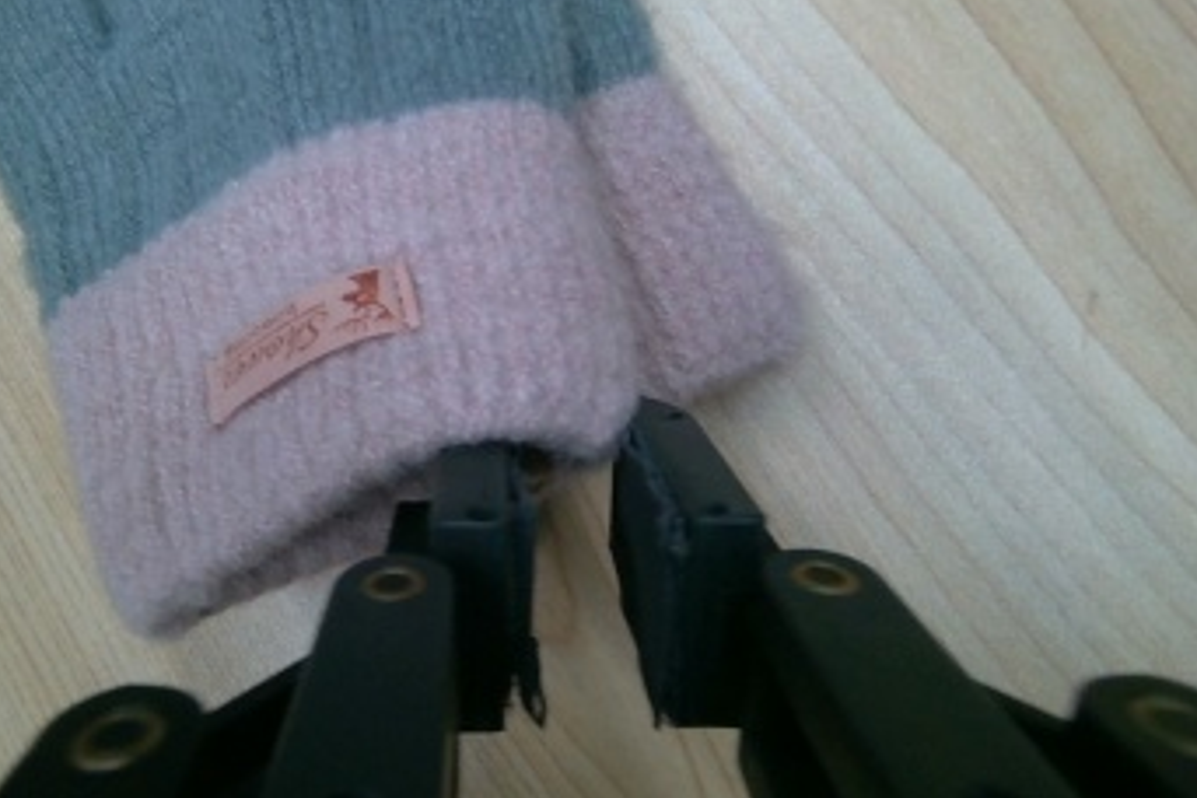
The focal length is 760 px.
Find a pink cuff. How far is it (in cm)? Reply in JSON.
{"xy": [334, 337], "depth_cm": 8.6}
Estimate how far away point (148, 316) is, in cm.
9.8
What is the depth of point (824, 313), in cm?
12.8
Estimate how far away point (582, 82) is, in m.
0.117
